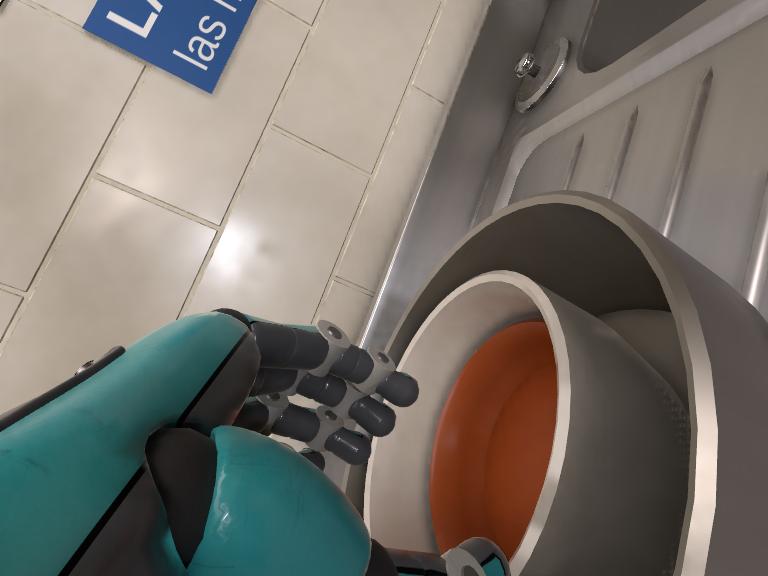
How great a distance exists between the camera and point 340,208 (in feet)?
1.305

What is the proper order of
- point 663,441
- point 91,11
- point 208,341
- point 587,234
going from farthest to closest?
point 91,11
point 587,234
point 663,441
point 208,341

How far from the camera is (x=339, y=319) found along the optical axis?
392 mm

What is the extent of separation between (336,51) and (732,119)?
0.316 meters

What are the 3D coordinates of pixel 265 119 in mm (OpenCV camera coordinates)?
(-101, -144, 381)

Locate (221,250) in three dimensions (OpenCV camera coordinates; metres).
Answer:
(-0.133, -0.031, 0.364)

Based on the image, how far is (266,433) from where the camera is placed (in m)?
0.119

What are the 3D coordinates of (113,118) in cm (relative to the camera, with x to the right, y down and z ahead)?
(-20.9, -13.1, 34.5)

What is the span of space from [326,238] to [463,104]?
184 mm

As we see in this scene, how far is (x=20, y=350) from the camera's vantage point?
31.8cm

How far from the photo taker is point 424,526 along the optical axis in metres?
0.218

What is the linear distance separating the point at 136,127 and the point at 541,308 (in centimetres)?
34.4

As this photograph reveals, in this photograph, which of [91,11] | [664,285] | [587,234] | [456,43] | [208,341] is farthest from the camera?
[456,43]

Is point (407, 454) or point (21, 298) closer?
point (407, 454)

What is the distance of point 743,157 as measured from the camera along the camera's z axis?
0.638ft

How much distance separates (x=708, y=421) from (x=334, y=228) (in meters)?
0.337

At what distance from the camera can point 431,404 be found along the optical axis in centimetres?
25.1

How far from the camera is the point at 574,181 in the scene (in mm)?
304

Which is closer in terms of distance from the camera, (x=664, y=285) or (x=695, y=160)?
(x=664, y=285)

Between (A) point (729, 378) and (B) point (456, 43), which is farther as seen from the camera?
(B) point (456, 43)

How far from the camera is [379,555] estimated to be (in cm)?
6.5

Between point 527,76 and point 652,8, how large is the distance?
0.368 feet
